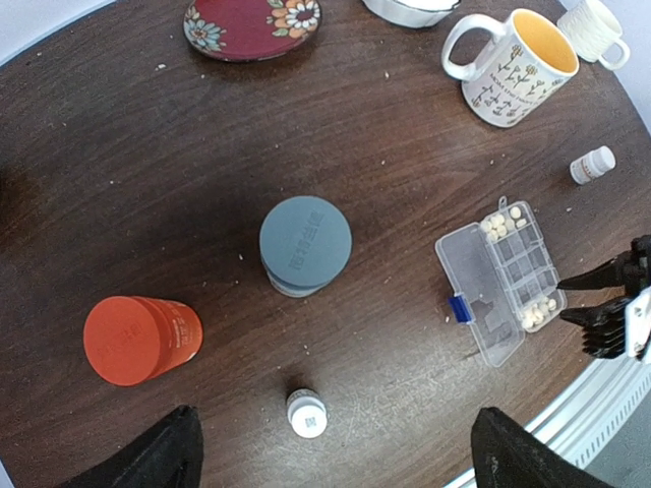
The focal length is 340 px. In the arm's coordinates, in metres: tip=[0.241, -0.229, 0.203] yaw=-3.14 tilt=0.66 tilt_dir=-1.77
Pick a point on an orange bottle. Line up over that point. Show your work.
Orange bottle: at (138, 338)
Going straight down, the gripper lands at: (303, 365)
Error right in the picture ≈ -0.098 m
Error up in the picture ≈ 0.021 m
Picture right, in the arm's axes = (cos(yaw), sin(yaw)) = (cos(-3.14), sin(-3.14)) = (-1.000, -0.002)
Picture up, in the arm's axes = (-sin(yaw), cos(yaw)) = (0.002, -1.000)
Move = error right × picture right + error up × picture up = -0.098 × (-1.000, -0.002) + 0.021 × (0.002, -1.000) = (0.098, -0.021) m
Target = tip + move = (0.241, -0.229) + (0.098, -0.021) = (0.339, -0.250) m
Length of the move = √(0.098² + (-0.021)²) = 0.100 m
Already lined up (within 0.02 m)? 0.100 ≥ 0.02, so no
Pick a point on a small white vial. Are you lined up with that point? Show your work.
Small white vial: at (306, 409)
Going straight down, the gripper lands at: (303, 365)
Error right in the picture ≈ 0.000 m
Error up in the picture ≈ -0.027 m
Picture right, in the arm's axes = (cos(yaw), sin(yaw)) = (cos(-3.14), sin(-3.14)) = (-1.000, -0.002)
Picture up, in the arm's axes = (-sin(yaw), cos(yaw)) = (0.002, -1.000)
Move = error right × picture right + error up × picture up = 0.000 × (-1.000, -0.002) + (-0.027) × (0.002, -1.000) = (0.000, 0.027) m
Target = tip + move = (0.241, -0.229) + (0.000, 0.027) = (0.241, -0.202) m
Length of the move = √(0.000² + 0.027²) = 0.027 m
Lined up (within 0.02 m)? 0.027 ≥ 0.02, so no
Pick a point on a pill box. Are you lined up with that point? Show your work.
Pill box: at (502, 275)
Going straight down, the gripper lands at: (303, 365)
Error right in the picture ≈ 0.195 m
Error up in the picture ≈ 0.081 m
Picture right, in the arm's axes = (cos(yaw), sin(yaw)) = (cos(-3.14), sin(-3.14)) = (-1.000, -0.002)
Picture up, in the arm's axes = (-sin(yaw), cos(yaw)) = (0.002, -1.000)
Move = error right × picture right + error up × picture up = 0.195 × (-1.000, -0.002) + 0.081 × (0.002, -1.000) = (-0.195, -0.081) m
Target = tip + move = (0.241, -0.229) + (-0.195, -0.081) = (0.046, -0.310) m
Length of the move = √((-0.195)² + (-0.081)²) = 0.211 m
Lined up (within 0.02 m)? 0.211 ≥ 0.02, so no
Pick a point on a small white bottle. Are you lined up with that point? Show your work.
Small white bottle: at (593, 165)
Going straight down, the gripper lands at: (303, 365)
Error right in the picture ≈ 0.338 m
Error up in the picture ≈ 0.212 m
Picture right, in the arm's axes = (cos(yaw), sin(yaw)) = (cos(-3.14), sin(-3.14)) = (-1.000, -0.002)
Picture up, in the arm's axes = (-sin(yaw), cos(yaw)) = (0.002, -1.000)
Move = error right × picture right + error up × picture up = 0.338 × (-1.000, -0.002) + 0.212 × (0.002, -1.000) = (-0.338, -0.213) m
Target = tip + move = (0.241, -0.229) + (-0.338, -0.213) = (-0.097, -0.442) m
Length of the move = √((-0.338)² + (-0.213)²) = 0.400 m
Lined up (within 0.02 m)? 0.400 ≥ 0.02, so no
